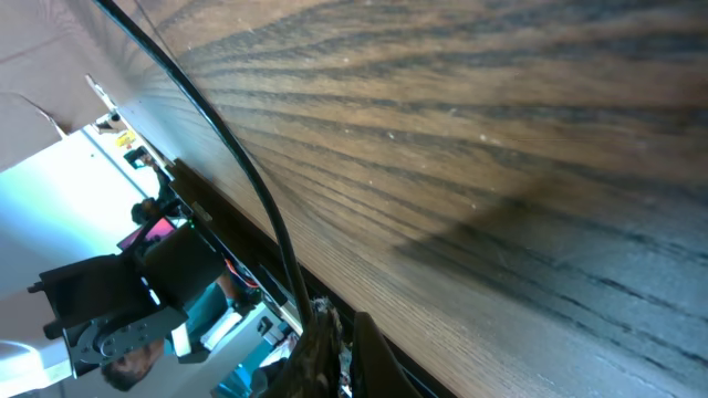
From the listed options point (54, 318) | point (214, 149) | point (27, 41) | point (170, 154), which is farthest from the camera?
point (27, 41)

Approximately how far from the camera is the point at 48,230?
3.06 metres

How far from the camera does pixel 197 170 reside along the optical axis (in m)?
0.36

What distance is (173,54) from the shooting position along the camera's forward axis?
5.61 inches

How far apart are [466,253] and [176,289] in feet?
1.02

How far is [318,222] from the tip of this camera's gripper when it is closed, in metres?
0.06

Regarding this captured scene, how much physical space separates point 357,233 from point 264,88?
5.3 cm

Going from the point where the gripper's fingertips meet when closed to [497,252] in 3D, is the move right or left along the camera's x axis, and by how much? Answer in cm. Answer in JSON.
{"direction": "right", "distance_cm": 2.7}

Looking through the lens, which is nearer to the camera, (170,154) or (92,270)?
(92,270)

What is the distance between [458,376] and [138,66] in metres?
0.26

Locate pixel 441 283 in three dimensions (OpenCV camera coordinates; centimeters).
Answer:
(2.4, 2.2, 9.3)

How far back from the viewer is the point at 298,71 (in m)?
0.08

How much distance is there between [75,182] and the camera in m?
3.18

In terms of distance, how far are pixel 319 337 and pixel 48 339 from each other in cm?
28.6

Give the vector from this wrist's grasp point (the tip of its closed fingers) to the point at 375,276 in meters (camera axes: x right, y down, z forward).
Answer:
(0.009, -0.005, 0.039)

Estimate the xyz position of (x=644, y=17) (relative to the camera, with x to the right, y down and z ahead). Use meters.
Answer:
(0.023, -0.014, 0.028)

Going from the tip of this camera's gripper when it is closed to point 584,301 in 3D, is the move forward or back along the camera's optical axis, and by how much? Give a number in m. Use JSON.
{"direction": "back", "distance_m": 0.039}

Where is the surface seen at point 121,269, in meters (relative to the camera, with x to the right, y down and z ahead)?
(-0.198, 0.062, 0.307)

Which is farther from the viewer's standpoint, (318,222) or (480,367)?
(318,222)

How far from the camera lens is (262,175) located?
6.44 inches

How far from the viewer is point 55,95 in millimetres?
666

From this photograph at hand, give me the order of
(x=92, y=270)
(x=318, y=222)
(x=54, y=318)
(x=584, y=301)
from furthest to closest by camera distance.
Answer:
(x=92, y=270), (x=54, y=318), (x=318, y=222), (x=584, y=301)

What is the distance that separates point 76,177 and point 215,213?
368.9 centimetres

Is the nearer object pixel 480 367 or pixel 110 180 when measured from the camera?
pixel 480 367

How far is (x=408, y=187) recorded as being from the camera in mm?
74

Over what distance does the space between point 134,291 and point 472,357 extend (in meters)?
0.29

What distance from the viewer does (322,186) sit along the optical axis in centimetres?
11.3
